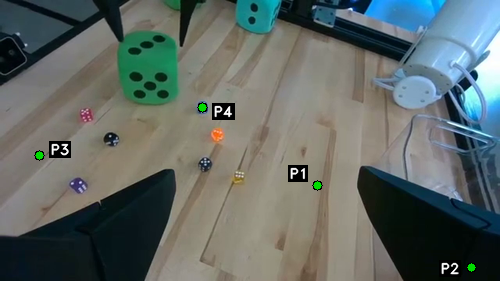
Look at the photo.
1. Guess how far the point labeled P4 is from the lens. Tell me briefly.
I'd estimate 15.5 inches.
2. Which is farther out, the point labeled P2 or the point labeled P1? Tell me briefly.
The point labeled P1 is further away.
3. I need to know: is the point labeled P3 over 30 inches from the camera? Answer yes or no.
no
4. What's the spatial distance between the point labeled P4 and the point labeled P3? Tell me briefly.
Best guess: 8.5 inches.
